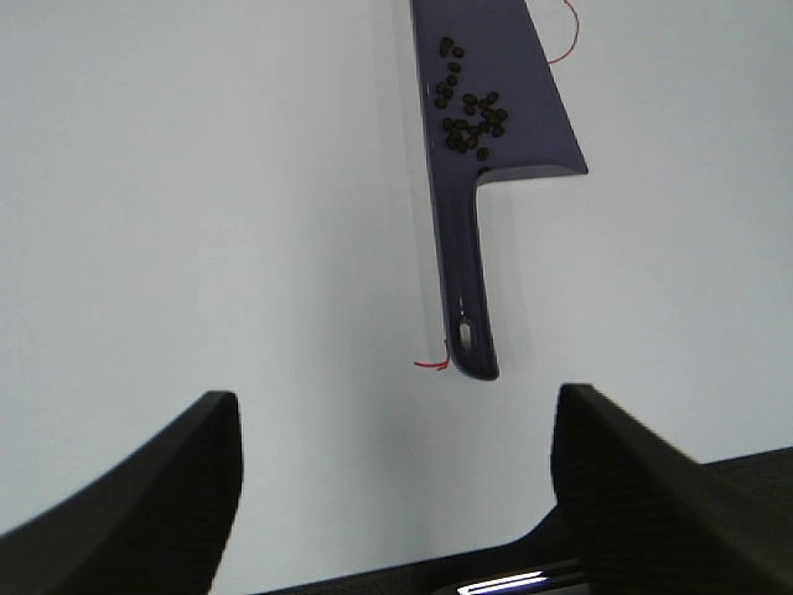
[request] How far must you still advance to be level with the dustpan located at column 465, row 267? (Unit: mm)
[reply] 291 mm.
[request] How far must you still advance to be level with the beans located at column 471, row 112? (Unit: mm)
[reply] 353 mm.
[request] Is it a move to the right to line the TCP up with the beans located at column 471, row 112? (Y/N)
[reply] Y.
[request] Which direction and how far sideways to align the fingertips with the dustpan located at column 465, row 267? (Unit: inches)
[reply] 2.1 in right.
